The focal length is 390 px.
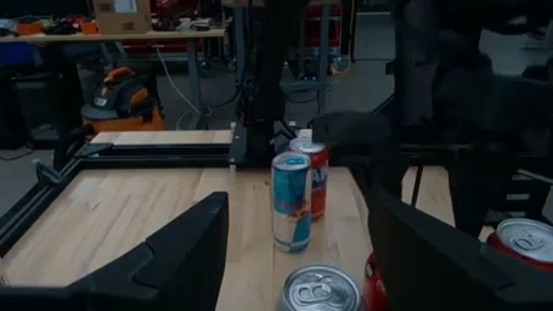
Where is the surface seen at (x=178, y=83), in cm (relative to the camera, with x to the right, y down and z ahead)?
(-88.0, -64.5, 347.1)

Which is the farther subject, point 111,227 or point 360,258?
point 111,227

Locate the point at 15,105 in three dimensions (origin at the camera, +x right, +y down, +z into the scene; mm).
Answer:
(-1836, -354, 2686)

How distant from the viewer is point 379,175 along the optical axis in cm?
27.5

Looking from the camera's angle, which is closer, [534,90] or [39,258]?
[534,90]

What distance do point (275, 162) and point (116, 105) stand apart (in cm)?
190.2

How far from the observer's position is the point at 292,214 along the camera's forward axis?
529 mm

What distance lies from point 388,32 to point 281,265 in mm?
5349

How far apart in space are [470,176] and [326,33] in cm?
262.1

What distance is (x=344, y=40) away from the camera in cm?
411.6

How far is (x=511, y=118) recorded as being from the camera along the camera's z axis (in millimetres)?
244

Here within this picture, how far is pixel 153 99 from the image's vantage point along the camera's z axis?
2.405 m

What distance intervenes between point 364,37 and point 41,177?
193.04 inches

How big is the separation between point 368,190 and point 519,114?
108 mm

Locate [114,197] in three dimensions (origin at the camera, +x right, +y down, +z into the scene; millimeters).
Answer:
(-287, 74, 692)

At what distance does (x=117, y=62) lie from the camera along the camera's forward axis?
331.4 cm

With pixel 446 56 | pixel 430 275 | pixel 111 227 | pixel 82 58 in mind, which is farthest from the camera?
pixel 82 58

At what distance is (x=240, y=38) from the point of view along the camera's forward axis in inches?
104.18

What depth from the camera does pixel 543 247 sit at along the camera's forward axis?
314 millimetres

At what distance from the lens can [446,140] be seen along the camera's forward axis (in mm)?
291

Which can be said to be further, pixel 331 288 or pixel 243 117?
pixel 243 117

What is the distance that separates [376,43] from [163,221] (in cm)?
483.9

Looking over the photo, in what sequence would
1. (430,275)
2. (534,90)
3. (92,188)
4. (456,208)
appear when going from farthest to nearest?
(92,188) > (456,208) > (534,90) > (430,275)
